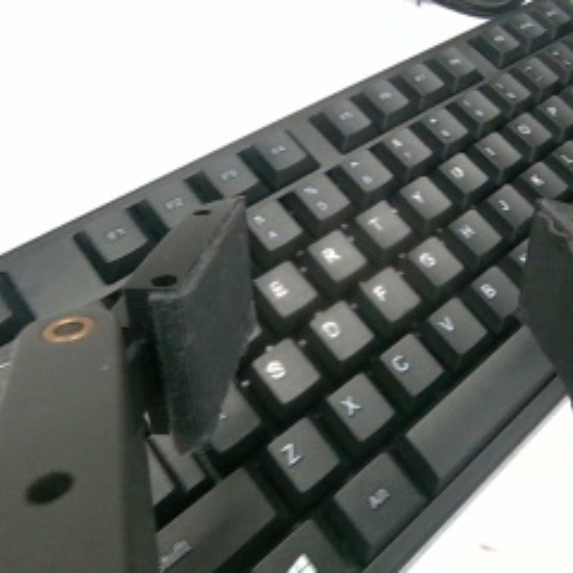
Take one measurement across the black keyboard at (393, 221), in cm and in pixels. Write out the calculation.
Physical span ≈ 13.2 cm
Opposite edges: (332, 96), (507, 455)
Apparent span = sqrt((507 - 332)^2 + (455 - 96)^2) = 399 px
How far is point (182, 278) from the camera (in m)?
0.079
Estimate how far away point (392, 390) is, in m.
0.139
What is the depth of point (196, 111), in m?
0.197
